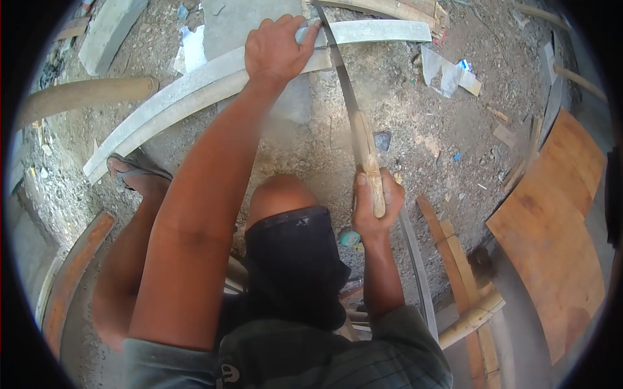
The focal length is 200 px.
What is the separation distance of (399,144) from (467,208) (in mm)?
587

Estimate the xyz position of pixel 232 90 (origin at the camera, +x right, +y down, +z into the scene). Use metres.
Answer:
(-0.148, -0.188, 0.291)

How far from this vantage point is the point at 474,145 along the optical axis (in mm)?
592

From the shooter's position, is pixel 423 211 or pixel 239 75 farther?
pixel 423 211

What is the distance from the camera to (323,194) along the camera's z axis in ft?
1.924

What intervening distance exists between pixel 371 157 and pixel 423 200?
518mm

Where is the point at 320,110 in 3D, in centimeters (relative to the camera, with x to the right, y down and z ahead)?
(0.9, -21.2, 45.3)

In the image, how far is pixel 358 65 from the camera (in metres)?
0.406

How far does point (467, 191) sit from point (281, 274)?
0.847 metres

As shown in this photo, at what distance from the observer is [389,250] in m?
0.326

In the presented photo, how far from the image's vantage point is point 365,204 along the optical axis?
25.0cm

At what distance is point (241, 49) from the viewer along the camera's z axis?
245 millimetres

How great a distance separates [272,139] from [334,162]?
17.5 cm

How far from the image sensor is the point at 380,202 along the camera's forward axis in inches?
9.93

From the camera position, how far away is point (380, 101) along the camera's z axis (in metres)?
0.461

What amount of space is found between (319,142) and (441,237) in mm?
473

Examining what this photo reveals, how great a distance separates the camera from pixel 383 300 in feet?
1.086

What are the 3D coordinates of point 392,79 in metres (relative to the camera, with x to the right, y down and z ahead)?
(0.200, -0.314, 0.433)

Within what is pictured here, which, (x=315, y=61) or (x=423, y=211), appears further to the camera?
(x=423, y=211)

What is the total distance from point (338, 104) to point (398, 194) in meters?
0.306
